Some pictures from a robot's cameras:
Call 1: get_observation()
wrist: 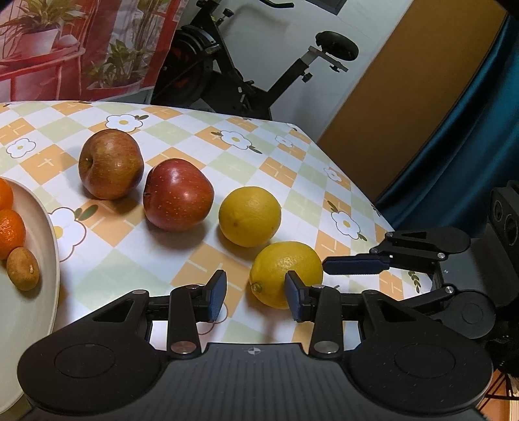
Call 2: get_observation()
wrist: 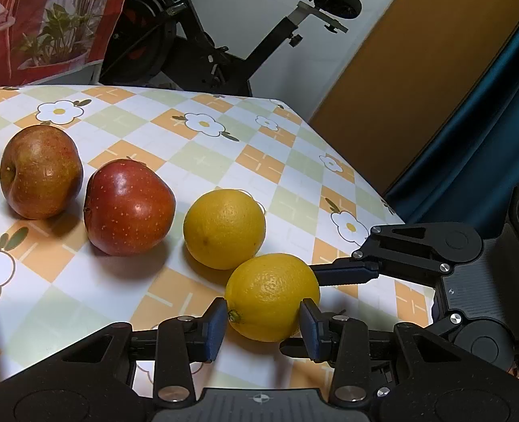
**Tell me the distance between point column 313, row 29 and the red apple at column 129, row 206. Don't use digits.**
One hundred thirty centimetres.

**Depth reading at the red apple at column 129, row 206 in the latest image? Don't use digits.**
Fifteen centimetres.

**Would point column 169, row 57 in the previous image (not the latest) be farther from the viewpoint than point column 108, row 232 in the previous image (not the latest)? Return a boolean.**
True

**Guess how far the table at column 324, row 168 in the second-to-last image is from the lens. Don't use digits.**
Forty-six centimetres.

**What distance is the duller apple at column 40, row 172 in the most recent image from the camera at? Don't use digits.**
Fourteen centimetres.

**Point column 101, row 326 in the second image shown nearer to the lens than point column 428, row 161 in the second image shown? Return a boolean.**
True

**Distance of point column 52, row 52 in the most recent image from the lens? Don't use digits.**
Seventy-two centimetres.

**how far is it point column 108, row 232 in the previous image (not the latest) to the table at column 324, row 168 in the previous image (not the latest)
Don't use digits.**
Forty centimetres.

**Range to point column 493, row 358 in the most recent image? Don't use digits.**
Eleven centimetres.

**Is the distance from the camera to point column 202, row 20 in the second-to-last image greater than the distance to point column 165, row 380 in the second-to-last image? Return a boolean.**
True

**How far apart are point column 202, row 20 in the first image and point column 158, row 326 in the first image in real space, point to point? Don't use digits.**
One hundred thirty-two centimetres.

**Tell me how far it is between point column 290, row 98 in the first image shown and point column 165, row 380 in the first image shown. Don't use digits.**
One hundred forty-three centimetres.

